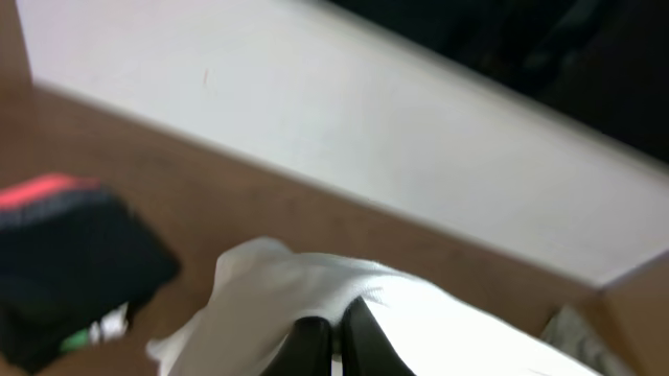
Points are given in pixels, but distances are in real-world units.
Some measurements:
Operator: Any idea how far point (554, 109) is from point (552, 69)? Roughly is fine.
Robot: 88mm
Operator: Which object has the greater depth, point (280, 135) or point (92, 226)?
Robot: Point (280, 135)
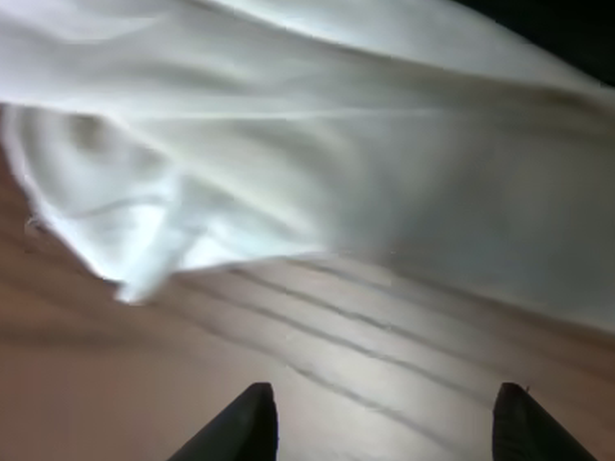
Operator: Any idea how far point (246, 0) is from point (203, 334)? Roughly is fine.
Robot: 86mm
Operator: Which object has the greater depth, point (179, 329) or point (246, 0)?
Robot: Point (179, 329)
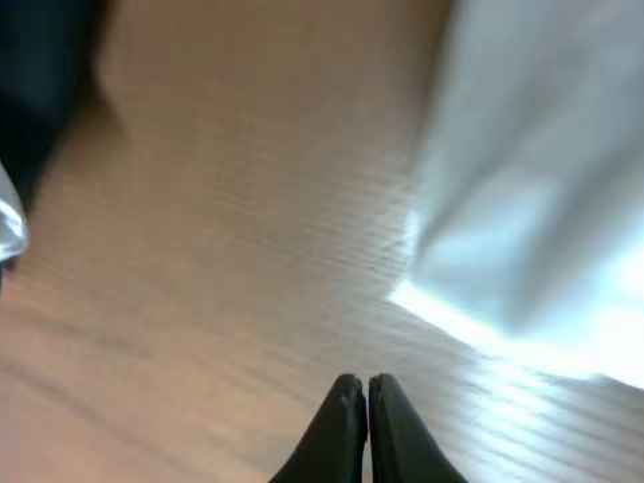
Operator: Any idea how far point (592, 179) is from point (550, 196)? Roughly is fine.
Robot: 10mm
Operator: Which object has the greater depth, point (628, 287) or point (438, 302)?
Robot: Point (438, 302)
